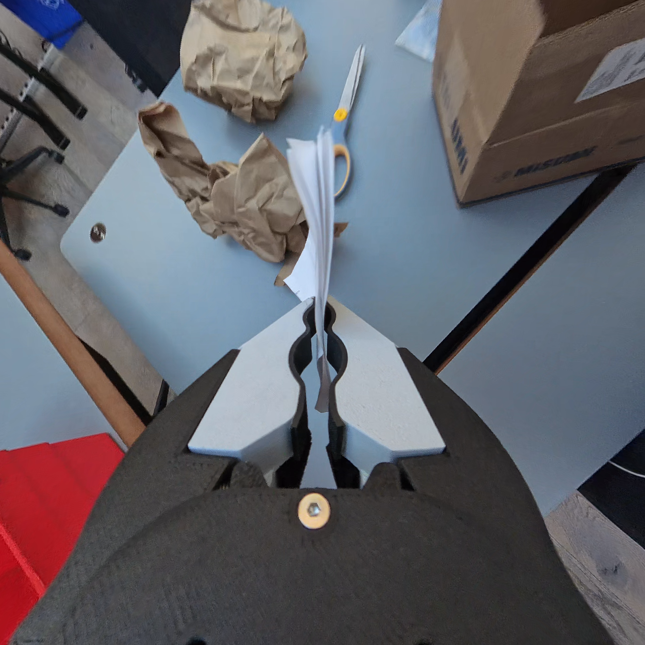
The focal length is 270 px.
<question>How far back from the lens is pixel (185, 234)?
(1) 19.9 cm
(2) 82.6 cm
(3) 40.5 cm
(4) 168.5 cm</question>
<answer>(3)</answer>
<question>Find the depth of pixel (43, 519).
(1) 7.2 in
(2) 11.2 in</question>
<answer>(1)</answer>
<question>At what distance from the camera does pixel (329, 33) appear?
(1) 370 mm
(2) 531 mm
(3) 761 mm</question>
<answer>(1)</answer>
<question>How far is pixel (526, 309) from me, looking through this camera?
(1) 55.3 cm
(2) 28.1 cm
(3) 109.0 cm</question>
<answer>(2)</answer>
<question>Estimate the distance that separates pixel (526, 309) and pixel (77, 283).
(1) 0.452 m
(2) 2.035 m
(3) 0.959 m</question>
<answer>(2)</answer>
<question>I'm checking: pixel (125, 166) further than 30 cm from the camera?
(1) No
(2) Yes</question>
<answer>(2)</answer>
